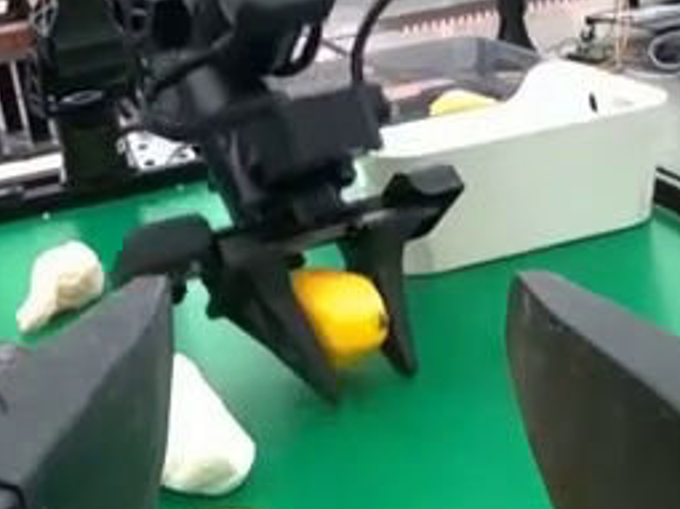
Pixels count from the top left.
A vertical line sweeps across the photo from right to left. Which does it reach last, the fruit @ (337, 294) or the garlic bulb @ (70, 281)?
the garlic bulb

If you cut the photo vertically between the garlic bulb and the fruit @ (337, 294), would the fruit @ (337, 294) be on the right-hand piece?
yes

